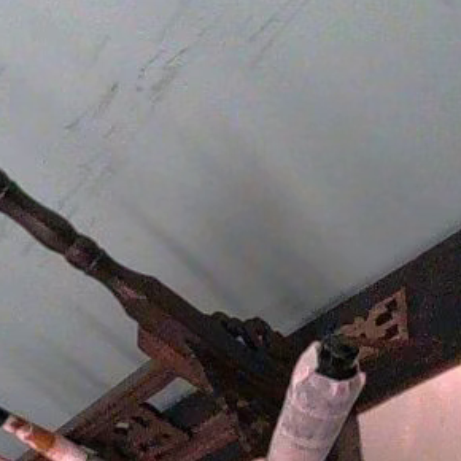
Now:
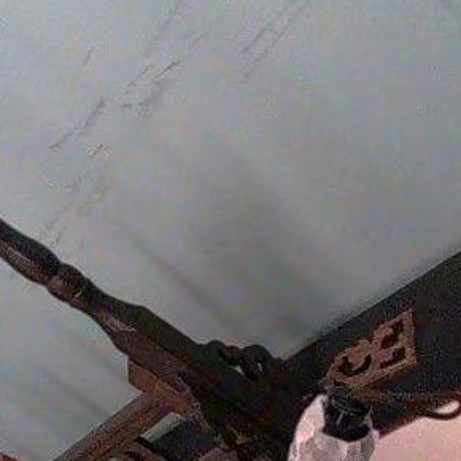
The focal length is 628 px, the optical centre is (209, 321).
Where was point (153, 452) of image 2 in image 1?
[158, 417]
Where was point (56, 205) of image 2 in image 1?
[69, 184]
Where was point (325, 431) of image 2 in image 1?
[318, 371]
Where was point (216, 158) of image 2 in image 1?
[223, 141]
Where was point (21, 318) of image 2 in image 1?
[32, 294]
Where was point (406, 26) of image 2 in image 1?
[404, 18]
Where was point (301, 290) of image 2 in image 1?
[300, 270]
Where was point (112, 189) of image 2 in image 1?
[122, 170]
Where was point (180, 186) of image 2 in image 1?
[187, 168]
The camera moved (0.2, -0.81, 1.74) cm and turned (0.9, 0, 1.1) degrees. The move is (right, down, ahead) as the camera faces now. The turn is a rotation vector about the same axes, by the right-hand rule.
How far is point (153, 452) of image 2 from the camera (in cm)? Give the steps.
Match in image 1: (158, 417)
Lens distortion: small
With the camera's turn undone = (158, 417) rotated by (-0.9, 0, -1.1) degrees = (160, 428)
Parallax in y = 428 − 452 = -24 px
Pixels from centre = 428 − 321 = 107 px
Depth = (focal length × move down − pixels from centre × move ahead) ÷ parallax = (628 × (-0.81) − 107 × 1.74) ÷ (-24) = (-508.68 − 186.18) ÷ (-24) = -694.86 ÷ (-24) = 29.0 cm
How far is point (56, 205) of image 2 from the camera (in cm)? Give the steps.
Match in image 1: (69, 184)
Lens distortion: small
With the camera's turn undone = (69, 184) rotated by (-0.9, 0, -1.1) degrees = (67, 197)
Parallax in x = 67 − 56 = 11 px
Pixels from centre = 67 − 209 = -142 px
Depth = (focal length × move right − pixels from centre × move ahead) ÷ parallax = (628 × 0.2 − (-142) × 1.74) ÷ 11 = (125.6 − (-247.08)) ÷ 11 = 372.68 ÷ 11 = 33.9 cm
